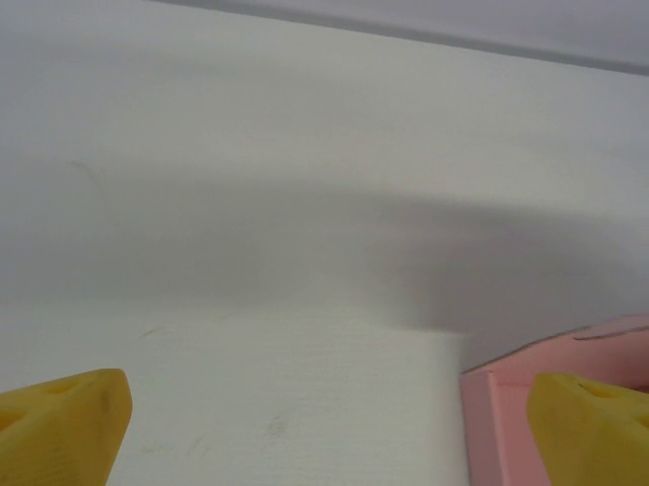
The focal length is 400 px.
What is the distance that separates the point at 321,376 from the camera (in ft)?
0.878

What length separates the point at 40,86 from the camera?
323 mm

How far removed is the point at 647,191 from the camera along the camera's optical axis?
0.410 m

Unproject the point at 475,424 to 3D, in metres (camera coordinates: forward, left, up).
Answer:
(0.261, -0.102, -0.120)

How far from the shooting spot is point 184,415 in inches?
9.50

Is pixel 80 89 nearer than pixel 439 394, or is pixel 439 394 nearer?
pixel 439 394

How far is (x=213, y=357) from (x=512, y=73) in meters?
0.441

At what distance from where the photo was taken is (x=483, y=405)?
25.6 centimetres

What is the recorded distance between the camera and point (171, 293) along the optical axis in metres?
0.272

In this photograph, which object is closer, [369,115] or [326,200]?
[326,200]

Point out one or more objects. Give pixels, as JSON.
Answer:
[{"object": "paper box", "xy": [502, 425]}]

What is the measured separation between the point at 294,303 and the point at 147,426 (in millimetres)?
119

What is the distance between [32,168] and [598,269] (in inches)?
18.65

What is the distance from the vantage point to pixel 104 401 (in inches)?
3.35

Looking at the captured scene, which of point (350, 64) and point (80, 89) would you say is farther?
point (350, 64)

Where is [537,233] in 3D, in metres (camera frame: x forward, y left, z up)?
(0.358, -0.197, 0.009)

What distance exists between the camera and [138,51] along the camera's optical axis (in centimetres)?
36.0

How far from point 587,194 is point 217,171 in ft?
1.168
